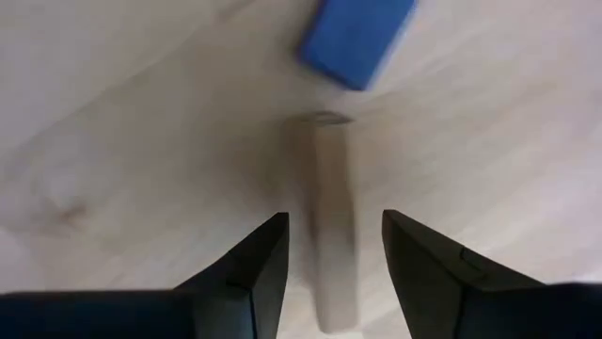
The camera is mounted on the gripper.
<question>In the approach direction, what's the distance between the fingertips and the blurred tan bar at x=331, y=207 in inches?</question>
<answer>0.6 in.</answer>
